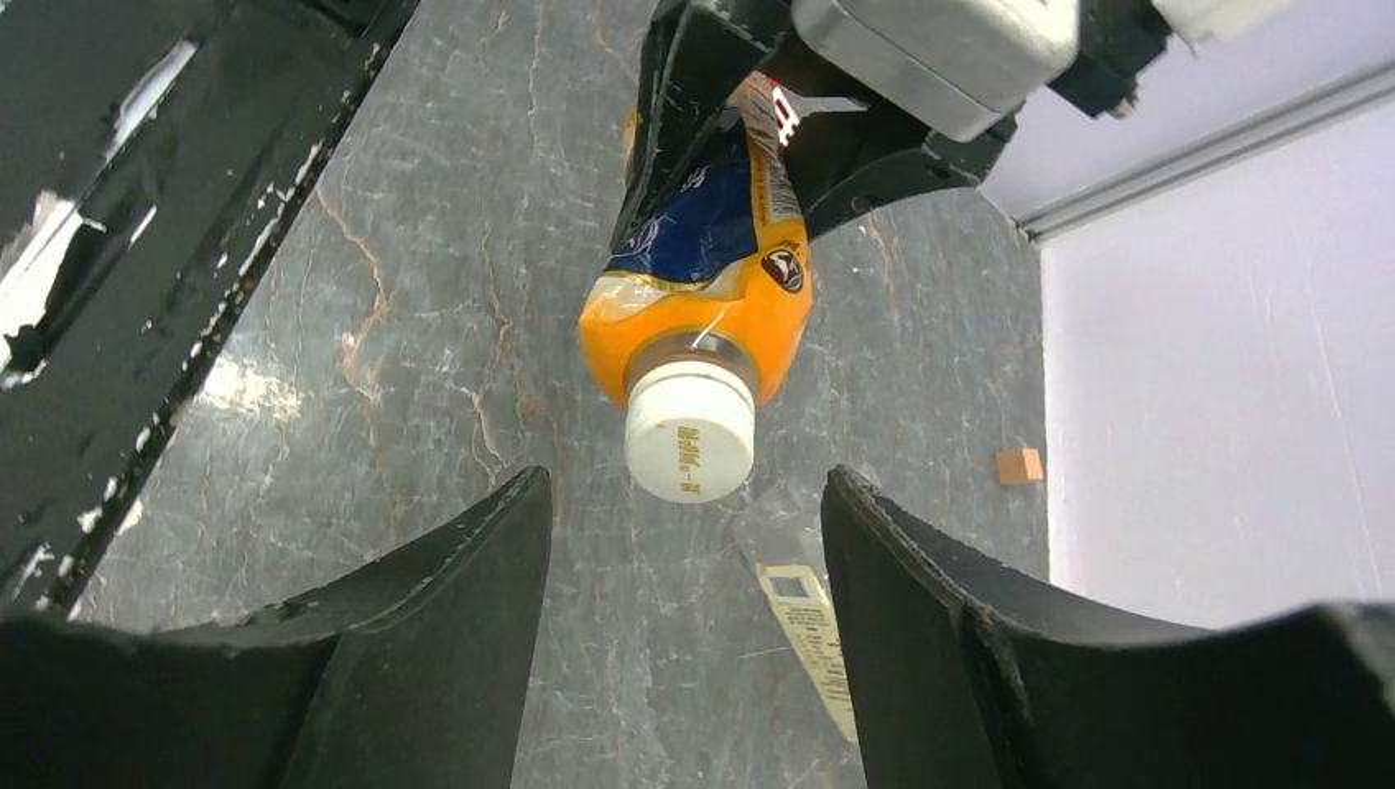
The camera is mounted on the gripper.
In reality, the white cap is 2.9 cm wide.
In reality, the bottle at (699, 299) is 5.7 cm wide.
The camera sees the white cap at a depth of 15.4 cm.
